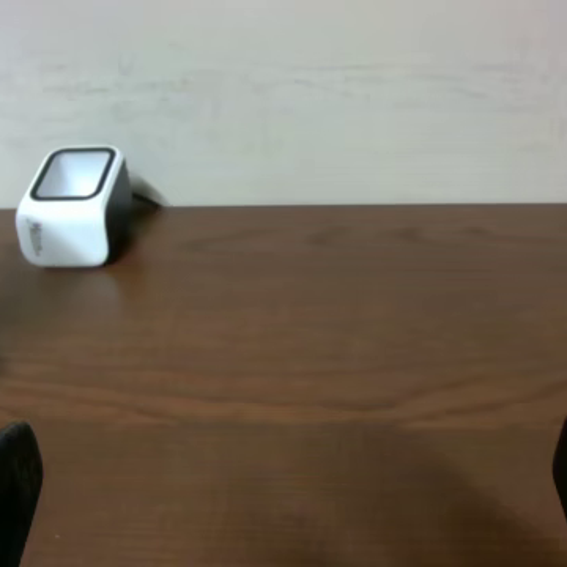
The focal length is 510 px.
L/R offset from the gripper to the scanner = Left 7.8 inches.
forward reach from the gripper tips to the scanner = 14.8 inches.
